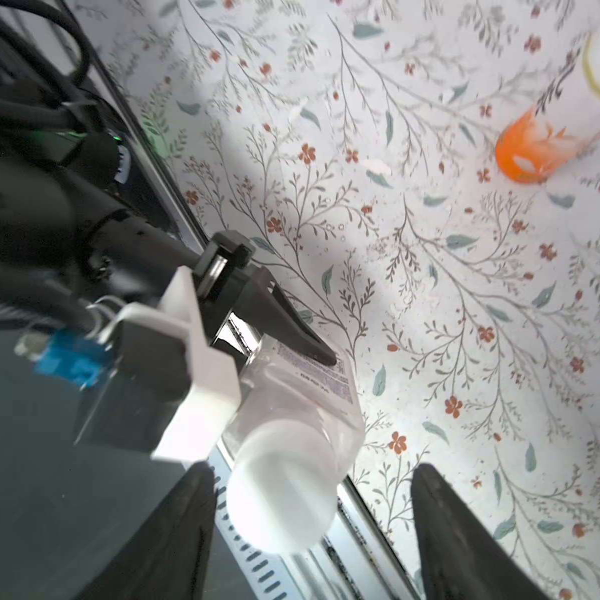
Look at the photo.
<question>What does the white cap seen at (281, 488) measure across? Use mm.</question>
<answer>37 millimetres</answer>
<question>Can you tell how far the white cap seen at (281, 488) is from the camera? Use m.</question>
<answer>0.11 metres</answer>
